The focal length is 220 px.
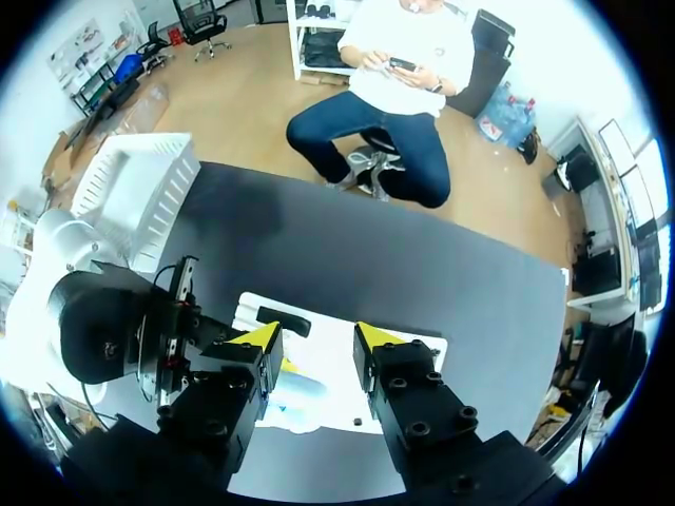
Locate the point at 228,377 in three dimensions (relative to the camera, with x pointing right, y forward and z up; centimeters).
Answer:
(-3.5, 6.6, -4.8)

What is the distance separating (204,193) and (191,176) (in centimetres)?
4.4

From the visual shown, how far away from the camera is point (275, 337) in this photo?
9.5cm

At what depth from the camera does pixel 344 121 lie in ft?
2.46

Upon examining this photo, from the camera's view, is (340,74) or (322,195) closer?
(322,195)

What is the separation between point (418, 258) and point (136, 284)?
331mm

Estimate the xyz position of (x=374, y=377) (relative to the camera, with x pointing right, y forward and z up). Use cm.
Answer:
(2.0, 7.7, -5.3)

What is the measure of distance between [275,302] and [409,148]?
0.71 metres

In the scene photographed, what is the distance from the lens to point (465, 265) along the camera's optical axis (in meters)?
0.30

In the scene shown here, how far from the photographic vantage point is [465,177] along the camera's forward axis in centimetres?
121.6

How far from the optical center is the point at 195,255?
0.998 feet

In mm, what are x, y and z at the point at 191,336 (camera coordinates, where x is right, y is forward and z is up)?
(-86, 116, -58)

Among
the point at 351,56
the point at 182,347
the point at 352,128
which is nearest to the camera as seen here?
the point at 182,347

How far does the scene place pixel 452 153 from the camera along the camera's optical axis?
4.163 ft

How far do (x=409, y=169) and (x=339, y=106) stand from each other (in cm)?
35.6

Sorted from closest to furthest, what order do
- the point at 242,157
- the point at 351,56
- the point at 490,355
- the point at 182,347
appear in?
1. the point at 182,347
2. the point at 490,355
3. the point at 351,56
4. the point at 242,157

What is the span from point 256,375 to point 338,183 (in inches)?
42.81

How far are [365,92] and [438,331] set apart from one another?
2.753 feet

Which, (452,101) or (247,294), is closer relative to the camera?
(247,294)

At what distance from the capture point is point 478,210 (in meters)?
1.15

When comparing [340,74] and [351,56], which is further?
[340,74]

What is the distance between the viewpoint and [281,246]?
0.31 metres

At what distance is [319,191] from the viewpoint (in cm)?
33.4
